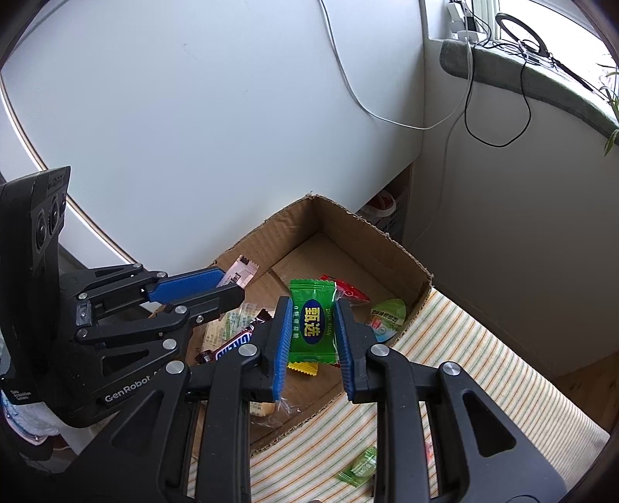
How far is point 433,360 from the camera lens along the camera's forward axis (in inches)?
7.38

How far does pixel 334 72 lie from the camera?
0.259 m

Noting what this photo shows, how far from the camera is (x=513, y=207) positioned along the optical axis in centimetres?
39.4

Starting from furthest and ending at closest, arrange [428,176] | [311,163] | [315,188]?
[428,176]
[315,188]
[311,163]

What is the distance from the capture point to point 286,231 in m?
0.272

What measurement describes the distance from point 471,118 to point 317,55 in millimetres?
354

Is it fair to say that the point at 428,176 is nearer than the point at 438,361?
No

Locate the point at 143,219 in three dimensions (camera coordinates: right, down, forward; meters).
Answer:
(-0.175, -0.027, 0.204)

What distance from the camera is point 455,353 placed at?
0.184 m

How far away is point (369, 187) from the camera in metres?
0.471

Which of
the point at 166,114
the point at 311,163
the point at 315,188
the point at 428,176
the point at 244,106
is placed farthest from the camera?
the point at 428,176

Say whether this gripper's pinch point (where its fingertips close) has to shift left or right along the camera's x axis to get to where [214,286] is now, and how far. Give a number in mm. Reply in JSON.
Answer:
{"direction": "left", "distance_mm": 72}

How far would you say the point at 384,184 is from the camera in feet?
1.670

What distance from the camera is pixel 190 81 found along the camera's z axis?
0.162 meters

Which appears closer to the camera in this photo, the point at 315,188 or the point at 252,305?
the point at 252,305

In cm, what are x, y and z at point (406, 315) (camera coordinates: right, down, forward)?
(8.7, 6.4, 19.8)

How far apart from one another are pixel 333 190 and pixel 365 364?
1.152 ft

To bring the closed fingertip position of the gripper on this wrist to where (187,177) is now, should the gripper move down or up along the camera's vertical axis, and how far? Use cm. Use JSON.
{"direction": "up", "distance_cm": 10.8}

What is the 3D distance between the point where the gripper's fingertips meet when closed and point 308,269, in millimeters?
143

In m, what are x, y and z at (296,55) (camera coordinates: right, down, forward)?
(-0.016, -0.221, 0.211)

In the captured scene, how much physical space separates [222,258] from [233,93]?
0.174 metres

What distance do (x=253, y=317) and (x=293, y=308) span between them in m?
0.109

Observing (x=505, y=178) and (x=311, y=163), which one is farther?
(x=505, y=178)

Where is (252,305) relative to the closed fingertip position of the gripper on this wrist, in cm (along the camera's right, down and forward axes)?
(-5.7, 2.1, 8.9)

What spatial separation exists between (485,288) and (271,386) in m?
0.805

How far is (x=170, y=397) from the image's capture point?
0.165ft

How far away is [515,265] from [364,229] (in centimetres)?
56.2
